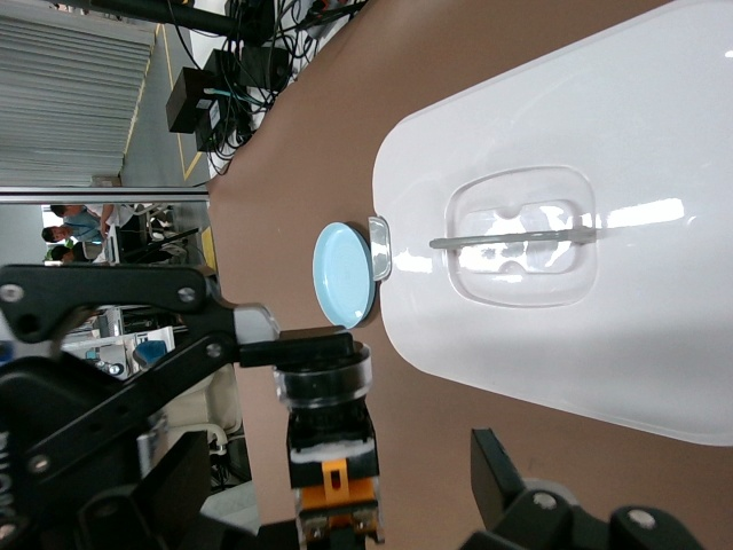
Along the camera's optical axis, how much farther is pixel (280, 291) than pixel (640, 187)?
roughly 76.9 centimetres

